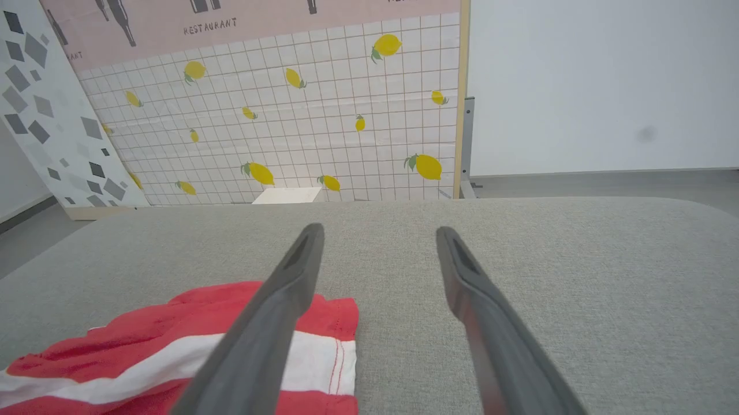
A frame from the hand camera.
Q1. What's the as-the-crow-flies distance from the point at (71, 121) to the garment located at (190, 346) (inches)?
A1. Approx. 54.8 inches

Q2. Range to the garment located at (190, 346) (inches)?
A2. Approx. 7.4 inches

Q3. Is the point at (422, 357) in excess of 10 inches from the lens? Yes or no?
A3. No

